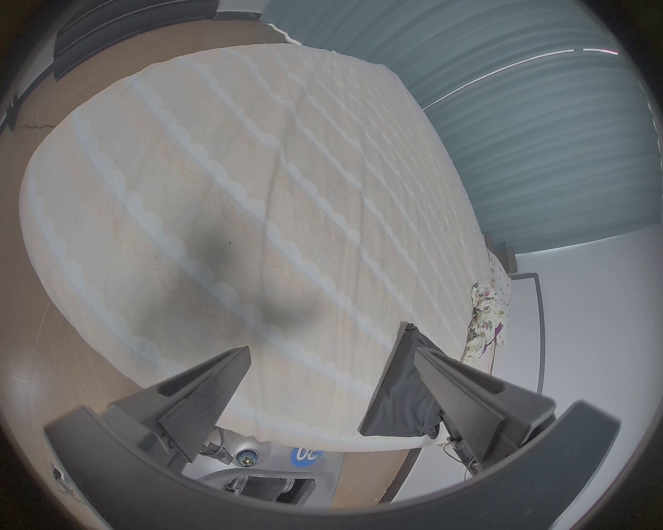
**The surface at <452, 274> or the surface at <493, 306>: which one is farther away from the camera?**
the surface at <493, 306>

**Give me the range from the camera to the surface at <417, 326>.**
31.2 centimetres

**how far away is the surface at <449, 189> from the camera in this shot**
64.7 centimetres

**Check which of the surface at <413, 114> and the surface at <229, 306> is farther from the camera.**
the surface at <413, 114>

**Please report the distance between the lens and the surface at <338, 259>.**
21.4 centimetres

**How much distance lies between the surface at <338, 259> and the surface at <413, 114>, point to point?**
83.4 centimetres

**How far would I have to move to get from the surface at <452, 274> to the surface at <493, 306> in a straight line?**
40.1 centimetres

